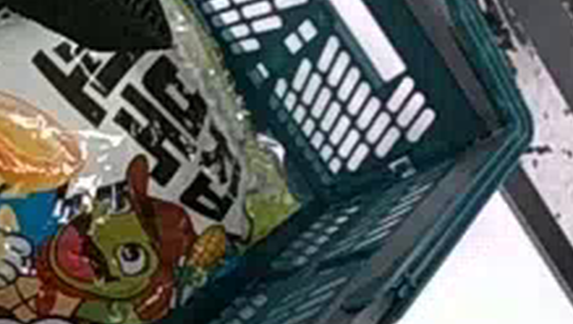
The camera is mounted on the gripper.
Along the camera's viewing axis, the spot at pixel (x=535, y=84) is 179.3 cm out.
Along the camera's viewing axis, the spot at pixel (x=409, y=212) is 23.1 cm out.
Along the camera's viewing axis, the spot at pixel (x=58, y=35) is 25.7 cm out.
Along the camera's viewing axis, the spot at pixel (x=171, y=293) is 26.7 cm out.
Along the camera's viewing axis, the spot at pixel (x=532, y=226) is 159.4 cm out.
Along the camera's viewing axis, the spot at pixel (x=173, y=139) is 28.0 cm out.
